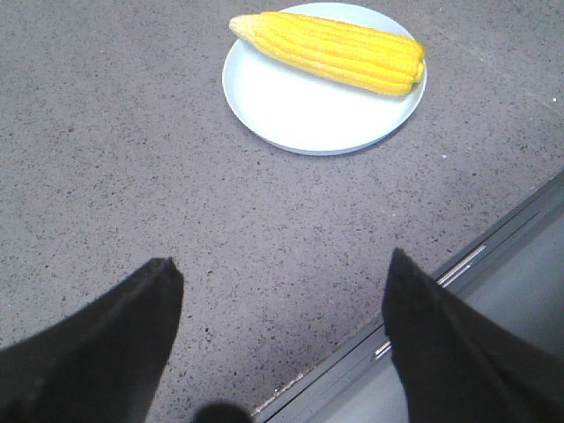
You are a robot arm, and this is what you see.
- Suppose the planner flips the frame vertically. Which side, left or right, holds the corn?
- Right.
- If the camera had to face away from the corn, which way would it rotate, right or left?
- Left.
